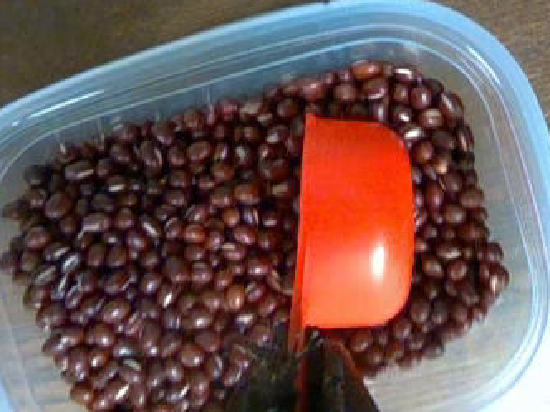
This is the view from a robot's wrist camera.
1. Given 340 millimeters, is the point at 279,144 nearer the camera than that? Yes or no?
Yes
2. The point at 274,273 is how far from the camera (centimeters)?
About 16.2 centimeters
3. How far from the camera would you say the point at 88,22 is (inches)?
About 8.4 inches
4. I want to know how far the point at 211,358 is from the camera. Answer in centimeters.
About 16.3 centimeters
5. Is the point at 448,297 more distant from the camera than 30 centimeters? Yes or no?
No
